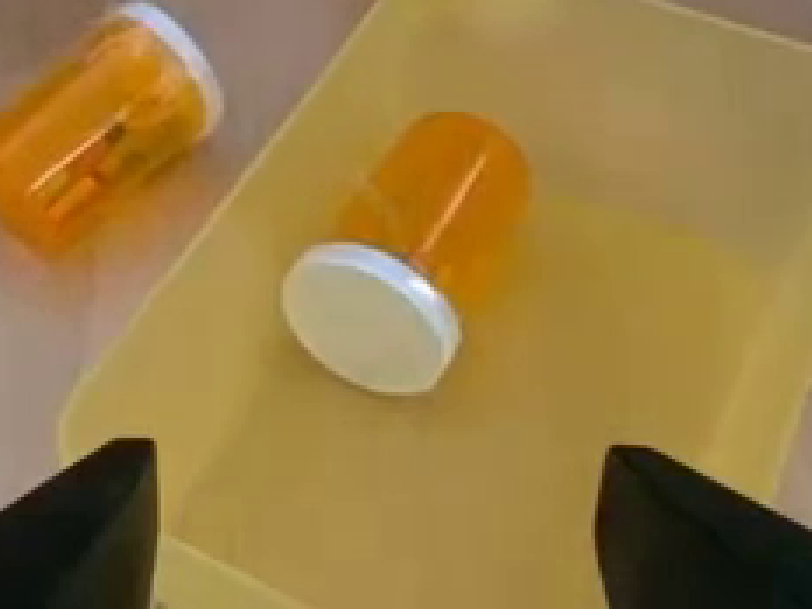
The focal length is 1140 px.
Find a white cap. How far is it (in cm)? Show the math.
Pixel: (376, 323)
Endpoints: (291, 266), (446, 369)
Apparent span = sqrt((446 - 291)**2 + (369 - 266)**2) = 186 px
Real span ~ 4.5 cm
Depth = focal length * real span / apparent span = 1140 * 4.5 / 186 = 27.6 cm
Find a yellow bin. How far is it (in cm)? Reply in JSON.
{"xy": [376, 519], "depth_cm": 27.7}
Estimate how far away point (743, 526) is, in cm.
8.4
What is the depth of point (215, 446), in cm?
28.9
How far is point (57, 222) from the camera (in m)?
0.317
